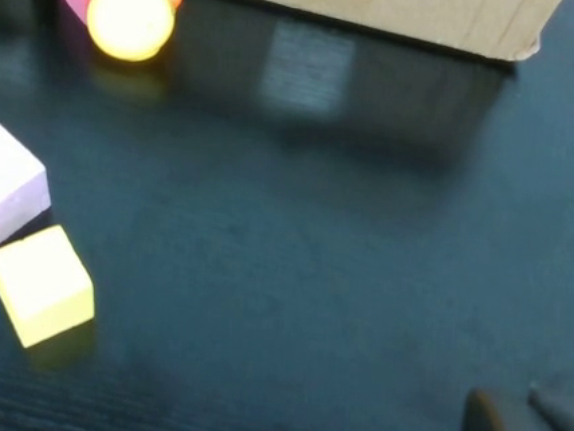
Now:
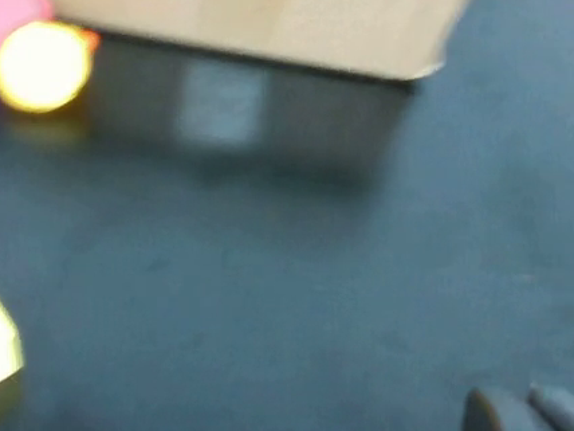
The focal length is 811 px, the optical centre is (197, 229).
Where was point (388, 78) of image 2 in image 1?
[486, 57]
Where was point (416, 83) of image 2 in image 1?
[515, 66]
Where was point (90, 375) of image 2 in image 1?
[162, 330]
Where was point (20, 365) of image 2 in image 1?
[95, 314]
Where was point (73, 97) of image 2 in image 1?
[158, 51]
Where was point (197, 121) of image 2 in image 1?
[283, 86]
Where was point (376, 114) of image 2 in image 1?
[466, 94]
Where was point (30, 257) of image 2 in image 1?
[108, 207]
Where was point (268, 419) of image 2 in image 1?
[339, 392]
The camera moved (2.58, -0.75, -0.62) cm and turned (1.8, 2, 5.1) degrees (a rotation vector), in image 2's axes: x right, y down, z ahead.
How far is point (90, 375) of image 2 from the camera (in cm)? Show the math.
In image 1: (162, 330)
Lens distortion: small
With the camera's turn undone = (162, 330) rotated by (-1.8, -2, -5.1) degrees = (144, 360)
Shift in x = 144 - 90 = 54 px
Pixels from centre = 144 - 197 = -53 px
Depth = (focal length · move right - pixels from centre · move ahead) / shift = (811 · 2.58 - (-53) · (-0.62)) / 54 = (2092.38 - 32.86) / 54 = 2059.52 / 54 = 38.1 cm
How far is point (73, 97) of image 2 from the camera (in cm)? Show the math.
In image 1: (158, 51)
Lens distortion: small
With the camera's turn undone = (158, 51) rotated by (-1.8, -2, -5.1) degrees = (115, 82)
Shift in x = 115 - 73 = 42 px
Pixels from centre = 115 - 197 = -82 px
Depth = (focal length · move right - pixels from centre · move ahead) / shift = (811 · 2.58 - (-82) · (-0.62)) / 42 = (2092.38 - 50.84) / 42 = 2041.54 / 42 = 48.6 cm
